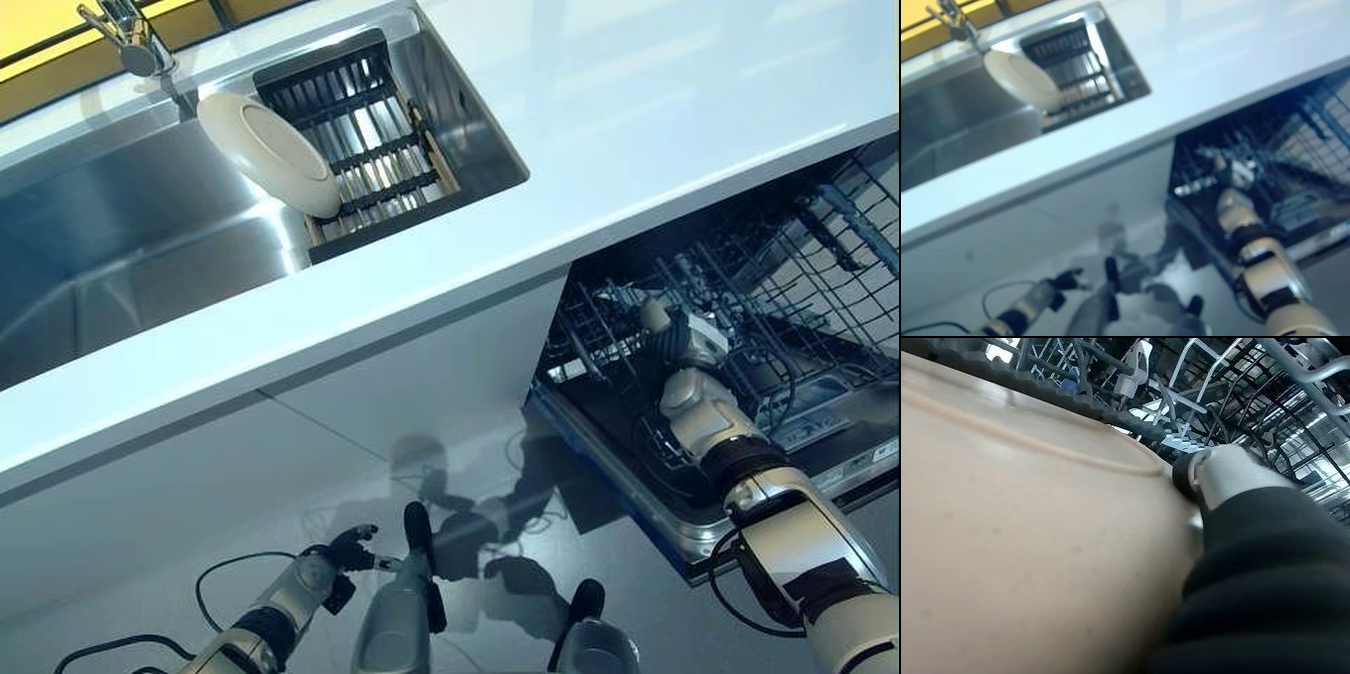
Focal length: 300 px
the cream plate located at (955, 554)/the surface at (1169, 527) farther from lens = surface at (1169, 527)
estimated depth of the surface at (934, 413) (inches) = 2.4
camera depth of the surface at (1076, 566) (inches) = 2.5
